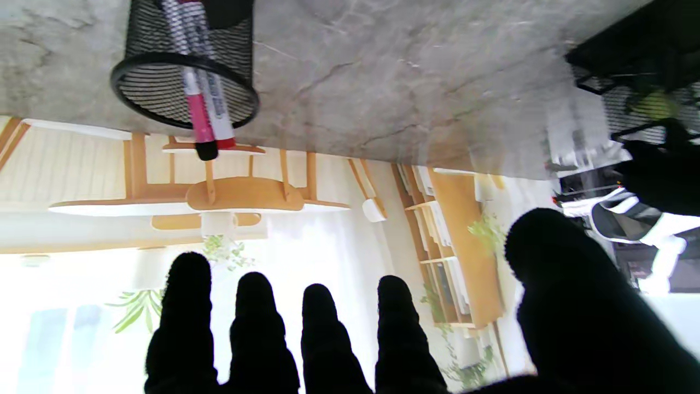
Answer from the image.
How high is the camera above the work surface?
It's 20.9 centimetres up.
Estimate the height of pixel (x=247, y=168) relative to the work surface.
It's 4.7 centimetres up.
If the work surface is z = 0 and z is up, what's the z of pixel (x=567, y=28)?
Its height is 0.0 centimetres.
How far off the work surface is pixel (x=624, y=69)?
It's 3.0 centimetres up.
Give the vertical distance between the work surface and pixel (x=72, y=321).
Its height is 25.4 centimetres.
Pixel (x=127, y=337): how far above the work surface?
It's 27.7 centimetres up.
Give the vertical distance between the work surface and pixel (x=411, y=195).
It's 7.7 centimetres up.
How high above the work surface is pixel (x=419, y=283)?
It's 25.4 centimetres up.
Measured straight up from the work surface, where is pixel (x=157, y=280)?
Its height is 21.5 centimetres.
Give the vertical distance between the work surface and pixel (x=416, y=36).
Its height is 0.0 centimetres.
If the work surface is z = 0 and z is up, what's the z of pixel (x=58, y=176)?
Its height is 7.7 centimetres.
